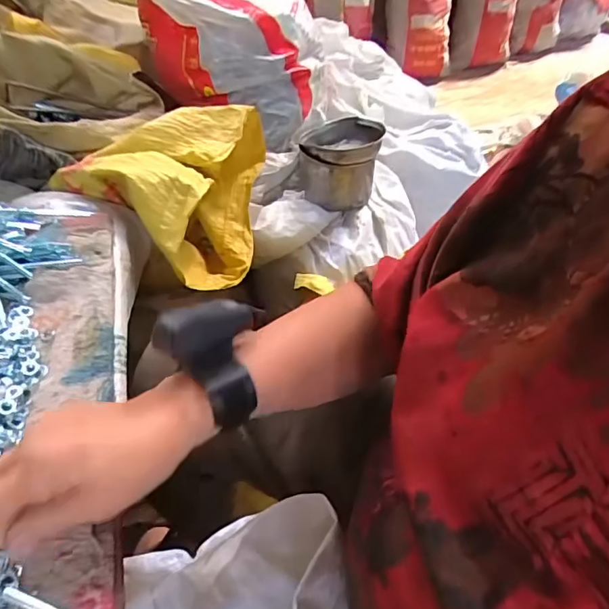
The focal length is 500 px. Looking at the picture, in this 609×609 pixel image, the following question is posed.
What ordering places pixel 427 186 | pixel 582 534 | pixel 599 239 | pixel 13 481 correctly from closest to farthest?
pixel 582 534
pixel 599 239
pixel 13 481
pixel 427 186

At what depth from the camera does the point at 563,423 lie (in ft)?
0.713

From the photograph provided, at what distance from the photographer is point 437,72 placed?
241.0 cm

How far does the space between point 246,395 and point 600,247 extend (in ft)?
0.771

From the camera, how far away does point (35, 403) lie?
0.413m

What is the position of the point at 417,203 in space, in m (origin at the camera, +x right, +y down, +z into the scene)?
(0.292, -0.261, 1.284)

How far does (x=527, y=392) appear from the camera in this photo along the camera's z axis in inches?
8.90

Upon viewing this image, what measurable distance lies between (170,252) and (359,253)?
0.365 m

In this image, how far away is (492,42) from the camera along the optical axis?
243.1cm

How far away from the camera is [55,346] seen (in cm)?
46.0

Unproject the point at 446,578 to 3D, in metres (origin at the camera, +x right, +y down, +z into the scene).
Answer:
(0.071, 0.137, 0.250)

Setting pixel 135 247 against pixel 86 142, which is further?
pixel 86 142

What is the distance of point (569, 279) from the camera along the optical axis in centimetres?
23.8

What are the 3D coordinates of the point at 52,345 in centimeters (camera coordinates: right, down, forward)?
(-23.3, 3.8, 46.1)

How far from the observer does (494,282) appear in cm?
27.6

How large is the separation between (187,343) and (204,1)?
2.228 ft

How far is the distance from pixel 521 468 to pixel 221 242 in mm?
566

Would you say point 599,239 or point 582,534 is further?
point 599,239

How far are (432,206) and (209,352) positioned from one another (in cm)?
108.8

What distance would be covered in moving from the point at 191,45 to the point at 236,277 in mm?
424

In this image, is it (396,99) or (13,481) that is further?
(396,99)

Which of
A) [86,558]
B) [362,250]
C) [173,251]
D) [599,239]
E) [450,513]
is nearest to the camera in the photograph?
[599,239]

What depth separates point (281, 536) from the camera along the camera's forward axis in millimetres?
416
